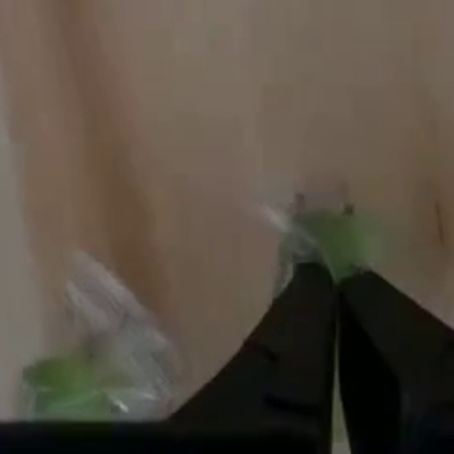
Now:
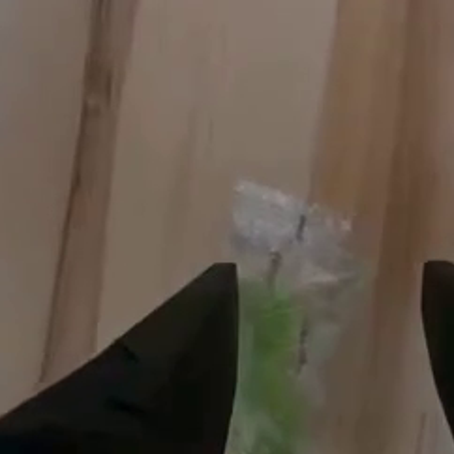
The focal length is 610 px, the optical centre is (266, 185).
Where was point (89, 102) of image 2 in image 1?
out of view
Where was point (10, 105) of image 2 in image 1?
out of view
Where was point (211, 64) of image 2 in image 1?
out of view
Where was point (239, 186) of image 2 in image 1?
out of view
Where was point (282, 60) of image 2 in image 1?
out of view
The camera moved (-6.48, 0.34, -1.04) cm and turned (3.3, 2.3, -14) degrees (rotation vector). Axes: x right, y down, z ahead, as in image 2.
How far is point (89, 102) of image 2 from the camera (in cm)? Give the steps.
In image 1: out of view, so can't triangulate
Estimated depth ≈ 13.4 cm
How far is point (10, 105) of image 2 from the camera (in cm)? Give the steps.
In image 1: out of view, so can't triangulate
Estimated depth ≈ 13.6 cm
